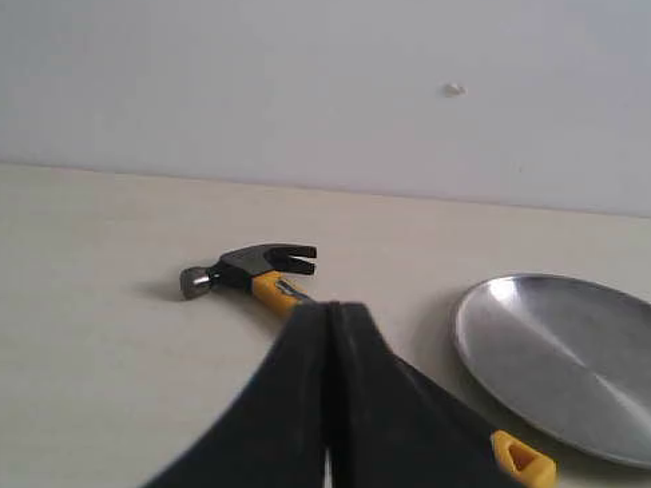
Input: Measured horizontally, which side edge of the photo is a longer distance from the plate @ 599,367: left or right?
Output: left
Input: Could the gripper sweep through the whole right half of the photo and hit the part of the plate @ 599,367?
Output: yes
